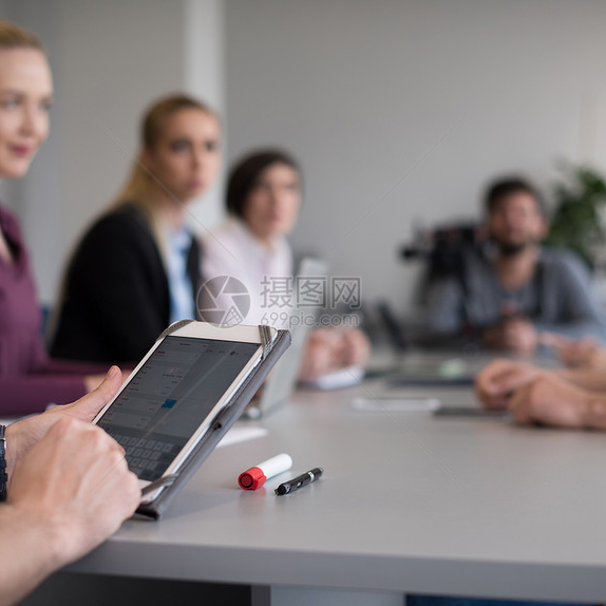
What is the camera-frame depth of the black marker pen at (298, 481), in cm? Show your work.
Opposite edges: (275, 493), (323, 470)
True span across the line of sight: about 5.7 cm
Span in the image = sqrt((323 - 275)^2 + (493 - 470)^2) = 53 px
Focal length: about 780 px
Distance from the camera = focal length * true span / span in the image = 780 * 5.7 / 53 = 83.9 cm
